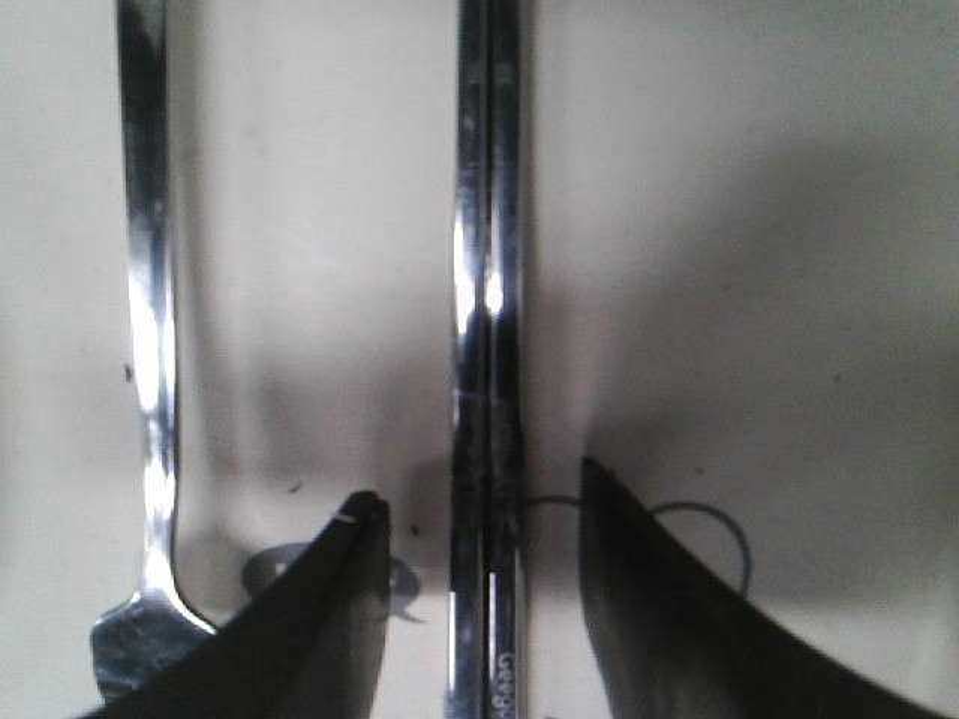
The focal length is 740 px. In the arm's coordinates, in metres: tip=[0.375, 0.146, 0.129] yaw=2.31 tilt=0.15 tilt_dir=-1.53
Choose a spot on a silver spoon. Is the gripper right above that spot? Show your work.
Silver spoon: at (147, 632)
Going straight down, the gripper lands at: (499, 516)
Error right in the picture ~ -0.057 m
Error up in the picture ~ -0.015 m
Picture right, in the arm's axes = (cos(yaw), sin(yaw)) = (cos(2.31), sin(2.31)) = (-0.674, 0.739)
Picture up, in the arm's axes = (-sin(yaw), cos(yaw)) = (-0.739, -0.674)
Move = error right * picture right + error up * picture up = -0.057 * (-0.674, 0.739) + (-0.015) * (-0.739, -0.674) = (0.050, -0.032) m
Goal = tip + move = (0.375, 0.146) + (0.050, -0.032) = (0.425, 0.114) m
Length of the move = sqrt(0.050**2 + (-0.032)**2) = 0.059 m
Lined up (within 0.02 m)? 0.059 >= 0.02, so no
